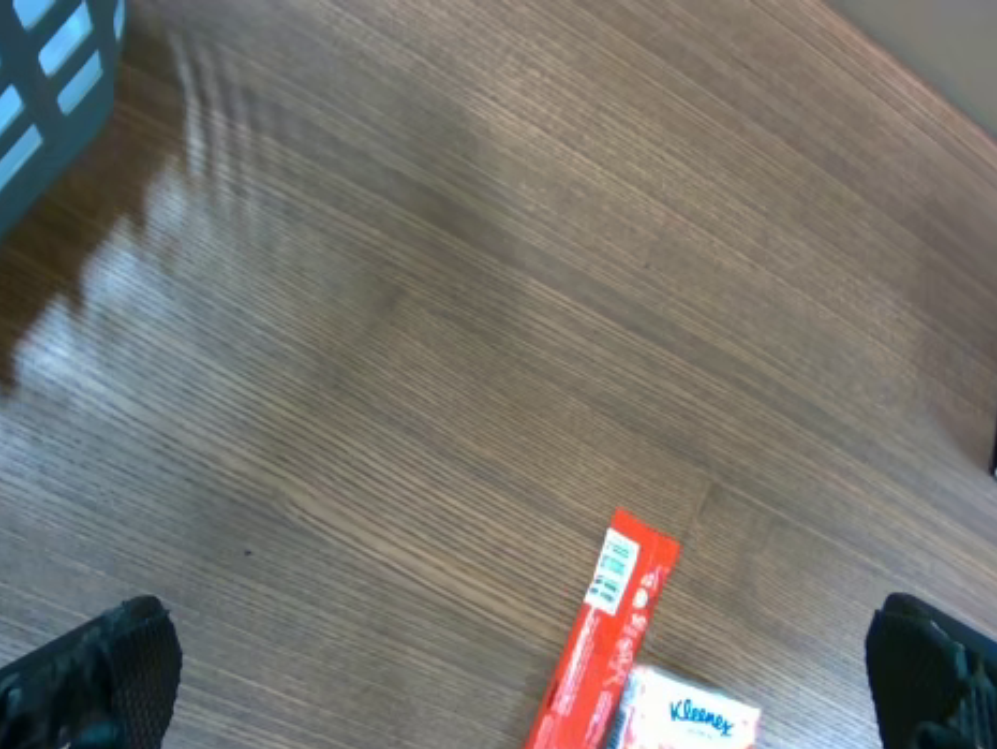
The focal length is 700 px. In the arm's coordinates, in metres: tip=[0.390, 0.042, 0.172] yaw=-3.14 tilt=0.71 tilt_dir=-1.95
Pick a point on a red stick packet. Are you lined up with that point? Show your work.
Red stick packet: at (637, 559)
Going straight down, the gripper lands at: (377, 561)
Offset right in the picture ≈ 0.111 m
Offset up in the picture ≈ 0.001 m
Picture right, in the arm's axes = (cos(yaw), sin(yaw)) = (cos(-3.14), sin(-3.14)) = (-1.000, -0.002)
Picture up, in the arm's axes = (-sin(yaw), cos(yaw)) = (0.002, -1.000)
Move = offset right × picture right + offset up × picture up = 0.111 × (-1.000, -0.002) + 0.001 × (0.002, -1.000) = (-0.111, -0.001) m
Target = tip + move = (0.390, 0.042) + (-0.111, -0.001) = (0.279, 0.041) m
Distance to move = √((-0.111)² + (-0.001)²) = 0.111 m
Lined up (within 0.02 m)? 0.111 ≥ 0.02, so no
